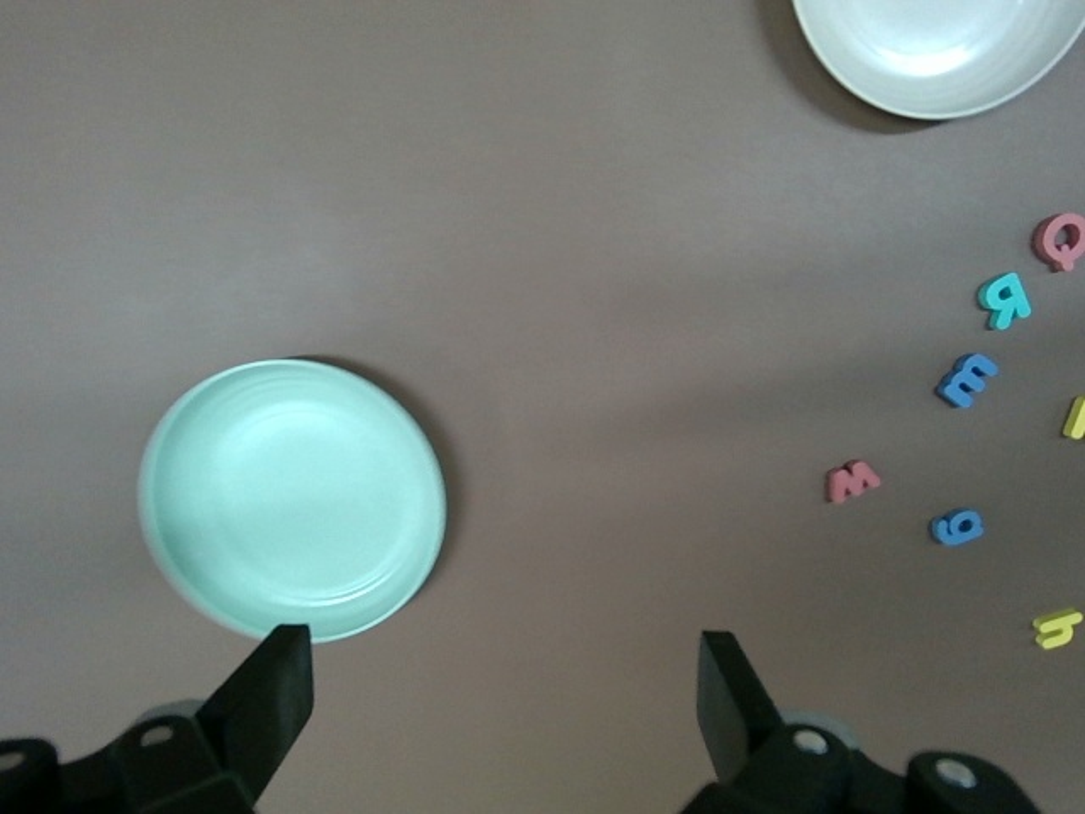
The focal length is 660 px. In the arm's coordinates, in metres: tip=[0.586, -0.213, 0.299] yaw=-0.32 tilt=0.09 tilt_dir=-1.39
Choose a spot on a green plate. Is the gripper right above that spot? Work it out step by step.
Green plate: at (292, 487)
Going straight down, the gripper lands at: (514, 431)
Gap right in the image ~ -0.158 m
Gap up in the image ~ -0.035 m
Image right, in the arm's axes = (cos(yaw), sin(yaw)) = (cos(-0.32), sin(-0.32)) = (0.949, -0.315)
Image up, in the arm's axes = (-sin(yaw), cos(yaw)) = (0.315, 0.949)
Move = gap right * image right + gap up * image up = -0.158 * (0.949, -0.315) + (-0.035) * (0.315, 0.949) = (-0.161, 0.017) m
Target = tip + move = (0.586, -0.213) + (-0.161, 0.017) = (0.425, -0.196) m
Length of the move = sqrt((-0.161)**2 + 0.017**2) = 0.162 m
Lined up (within 0.02 m)? 0.162 >= 0.02, so no
